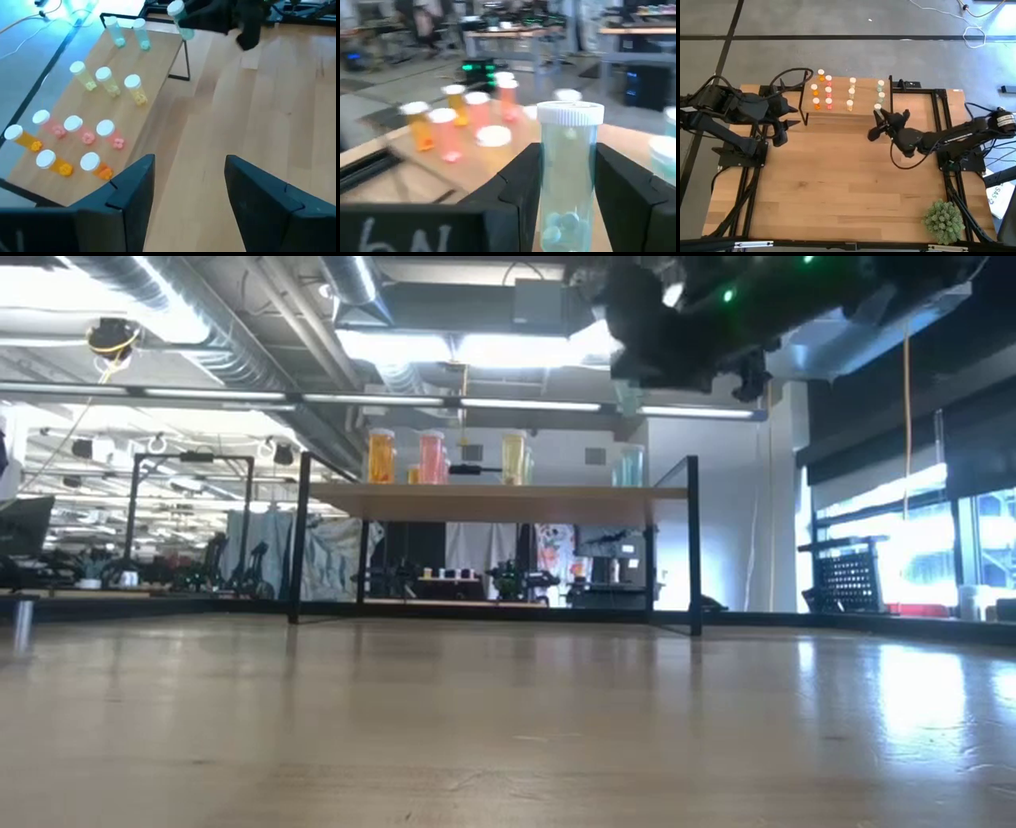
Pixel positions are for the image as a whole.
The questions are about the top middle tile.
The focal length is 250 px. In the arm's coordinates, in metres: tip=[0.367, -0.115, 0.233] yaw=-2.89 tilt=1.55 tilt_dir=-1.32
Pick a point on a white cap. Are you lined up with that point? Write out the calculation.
White cap: pixel (570, 113)
Going straight down, the gripper lands at: (564, 154)
Gap right in the picture ~ 0.004 m
Gap up in the picture ~ -0.008 m (measured parallel to the ground, though from here the point appears above the landing spot)
Picture right, in the arm's axes = (cos(yaw), sin(yaw)) = (cos(-2.89), sin(-2.89)) = (-0.969, -0.249)
Picture up, in the arm's axes = (-sin(yaw), cos(yaw)) = (0.249, -0.969)
Move = gap right * picture right + gap up * picture up = 0.004 * (-0.969, -0.249) + (-0.008) * (0.249, -0.969) = (-0.006, 0.007) m
Goal = tip + move = (0.367, -0.115) + (-0.006, 0.007) = (0.361, -0.108) m
Length of the move = sqrt((-0.006)**2 + 0.007**2) = 0.009 m
Lined up (within 0.02 m)? 0.009 < 0.02, so yes
